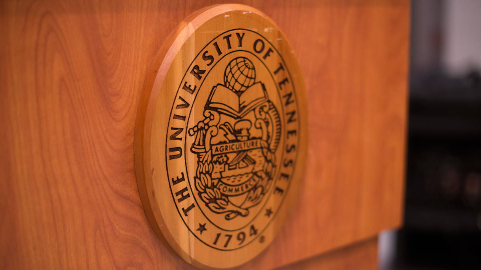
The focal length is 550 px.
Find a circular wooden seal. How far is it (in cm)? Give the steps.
Position in the image: (221, 137)
Endpoints: (211, 267), (232, 4)
Size in the image = √((232 − 211)² + (267 − 4)²) = 264 px
True size ≈ 30.0 cm
Depth = focal length × true size ÷ size in the image = 550 × 30.0 ÷ 264 = 62.5 cm
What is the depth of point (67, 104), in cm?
54.5
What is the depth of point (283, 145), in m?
0.684
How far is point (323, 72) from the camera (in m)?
0.742
